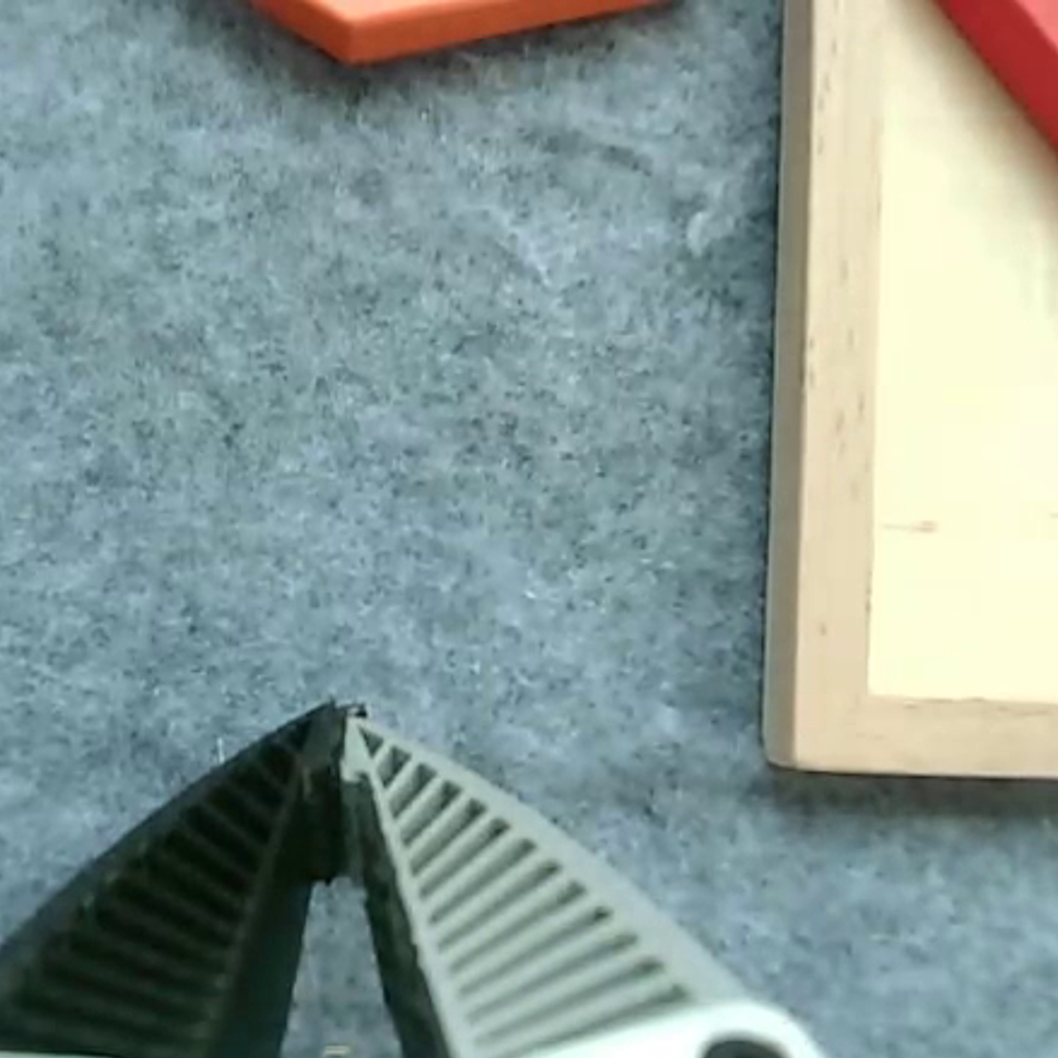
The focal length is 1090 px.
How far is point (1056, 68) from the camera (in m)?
0.131
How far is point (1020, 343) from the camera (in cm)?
13.9
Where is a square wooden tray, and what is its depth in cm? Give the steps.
Position in the image: (972, 591)
Edge pixels: (968, 772), (988, 71)
Apparent size = √((988 - 968)² + (772 - 71)²) = 701 px
Real size ≈ 8.9 cm
Depth = focal length · real size / apparent size = 1090 · 8.9 / 701 = 13.8 cm
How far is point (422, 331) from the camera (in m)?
0.134
